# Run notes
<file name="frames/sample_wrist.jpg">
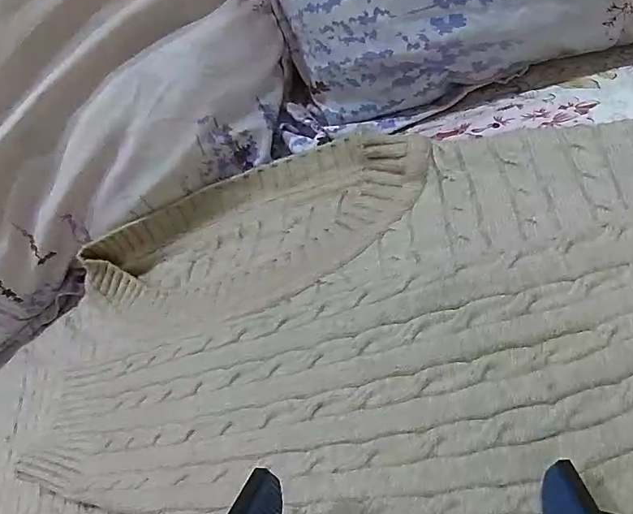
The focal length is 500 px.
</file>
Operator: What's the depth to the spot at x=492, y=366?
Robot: about 14.5 cm
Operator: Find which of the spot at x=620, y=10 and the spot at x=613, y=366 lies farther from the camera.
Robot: the spot at x=620, y=10
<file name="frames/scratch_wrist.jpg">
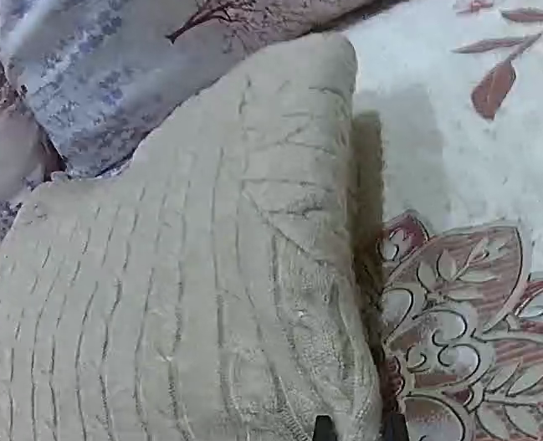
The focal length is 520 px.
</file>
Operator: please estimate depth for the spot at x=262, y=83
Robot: about 19.7 cm
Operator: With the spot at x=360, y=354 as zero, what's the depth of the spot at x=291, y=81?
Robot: about 7.0 cm
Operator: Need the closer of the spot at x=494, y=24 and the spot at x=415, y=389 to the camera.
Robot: the spot at x=415, y=389
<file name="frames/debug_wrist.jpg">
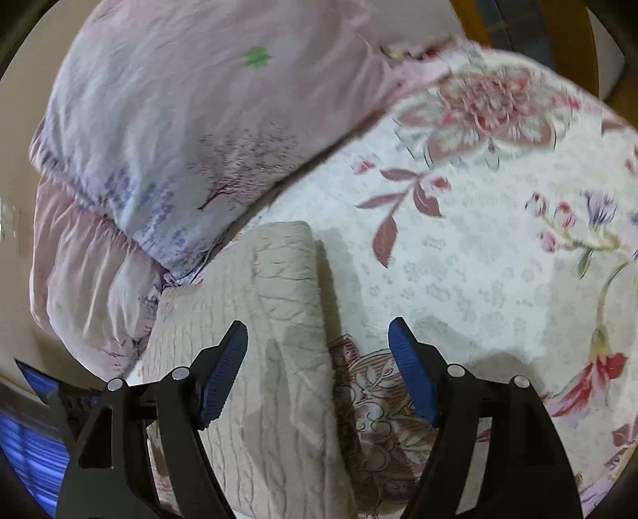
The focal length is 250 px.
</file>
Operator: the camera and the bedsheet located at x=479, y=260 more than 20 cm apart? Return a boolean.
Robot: false
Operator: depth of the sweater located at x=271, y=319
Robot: about 14.6 cm
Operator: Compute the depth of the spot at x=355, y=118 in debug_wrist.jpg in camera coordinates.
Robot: about 22.3 cm
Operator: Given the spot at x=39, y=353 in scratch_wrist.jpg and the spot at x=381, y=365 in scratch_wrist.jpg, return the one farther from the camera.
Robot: the spot at x=39, y=353 in scratch_wrist.jpg
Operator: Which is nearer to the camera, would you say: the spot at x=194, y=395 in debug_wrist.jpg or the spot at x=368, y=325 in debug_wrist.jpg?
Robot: the spot at x=194, y=395 in debug_wrist.jpg
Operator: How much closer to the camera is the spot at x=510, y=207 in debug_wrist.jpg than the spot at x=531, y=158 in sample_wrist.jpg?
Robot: 7.9 cm
